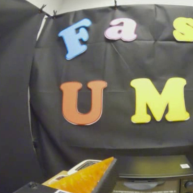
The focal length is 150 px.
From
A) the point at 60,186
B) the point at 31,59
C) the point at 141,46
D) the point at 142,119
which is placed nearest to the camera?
the point at 60,186

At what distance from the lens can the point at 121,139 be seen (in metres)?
0.84

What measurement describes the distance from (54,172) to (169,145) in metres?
0.81

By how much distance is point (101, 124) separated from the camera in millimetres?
891

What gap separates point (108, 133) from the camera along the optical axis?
0.87 metres

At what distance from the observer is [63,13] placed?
4.006 ft

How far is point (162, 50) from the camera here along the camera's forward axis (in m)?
0.89

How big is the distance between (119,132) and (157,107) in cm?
27.2

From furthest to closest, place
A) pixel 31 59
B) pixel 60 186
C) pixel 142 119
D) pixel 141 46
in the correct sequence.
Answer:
pixel 31 59 → pixel 141 46 → pixel 142 119 → pixel 60 186

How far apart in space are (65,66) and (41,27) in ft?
1.73

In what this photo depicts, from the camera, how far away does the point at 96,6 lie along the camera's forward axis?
120.9 centimetres

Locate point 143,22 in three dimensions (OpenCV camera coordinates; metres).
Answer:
(0.289, -0.620, 0.973)

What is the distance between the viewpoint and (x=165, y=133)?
775 mm

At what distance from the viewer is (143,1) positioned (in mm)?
1092

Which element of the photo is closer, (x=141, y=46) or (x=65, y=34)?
(x=141, y=46)

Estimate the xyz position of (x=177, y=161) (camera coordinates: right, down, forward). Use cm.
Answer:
(29.3, 30.2, 49.1)

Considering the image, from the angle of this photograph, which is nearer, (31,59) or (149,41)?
(149,41)

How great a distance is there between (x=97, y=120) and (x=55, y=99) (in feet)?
1.10

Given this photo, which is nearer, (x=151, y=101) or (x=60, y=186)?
(x=60, y=186)

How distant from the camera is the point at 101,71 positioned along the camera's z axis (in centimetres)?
97.2

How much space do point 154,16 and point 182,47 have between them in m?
0.37

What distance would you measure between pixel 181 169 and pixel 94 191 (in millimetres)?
478

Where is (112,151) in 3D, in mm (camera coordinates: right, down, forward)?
(72, 353, 835)
